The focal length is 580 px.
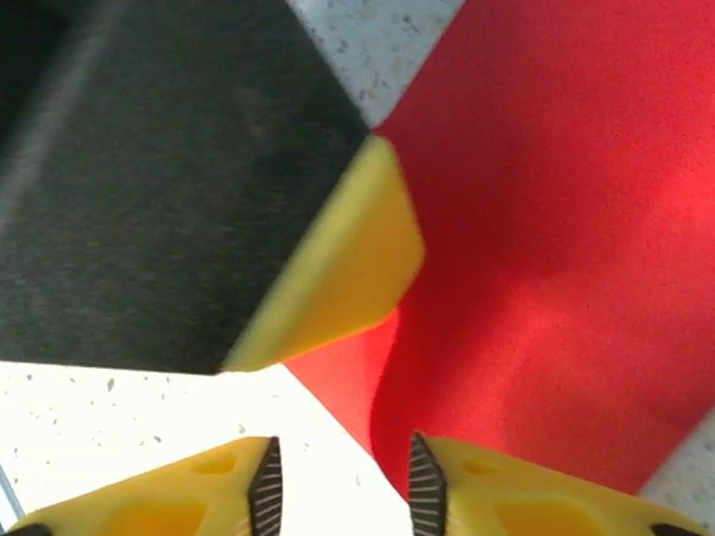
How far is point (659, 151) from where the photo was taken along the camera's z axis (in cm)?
11.8

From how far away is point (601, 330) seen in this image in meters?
0.119

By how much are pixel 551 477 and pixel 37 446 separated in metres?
0.197

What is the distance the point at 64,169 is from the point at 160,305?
1.8 cm

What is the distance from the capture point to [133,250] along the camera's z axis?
0.063 metres

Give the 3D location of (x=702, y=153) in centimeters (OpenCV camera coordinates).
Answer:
(6.8, -2.3, 11.4)

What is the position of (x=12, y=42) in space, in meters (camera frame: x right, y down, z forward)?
(-0.036, -0.024, 0.059)

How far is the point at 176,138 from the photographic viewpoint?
0.061 metres

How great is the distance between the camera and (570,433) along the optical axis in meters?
0.119

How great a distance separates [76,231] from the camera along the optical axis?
60 millimetres

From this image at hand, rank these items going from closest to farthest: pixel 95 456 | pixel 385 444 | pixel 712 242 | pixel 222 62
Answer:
pixel 222 62 < pixel 712 242 < pixel 385 444 < pixel 95 456

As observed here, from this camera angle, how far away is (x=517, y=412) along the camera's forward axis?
125mm

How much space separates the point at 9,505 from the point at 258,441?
180mm

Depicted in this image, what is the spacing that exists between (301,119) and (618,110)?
0.284 feet

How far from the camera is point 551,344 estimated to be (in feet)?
0.405

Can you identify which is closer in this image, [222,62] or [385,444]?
[222,62]

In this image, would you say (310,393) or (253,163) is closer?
(253,163)
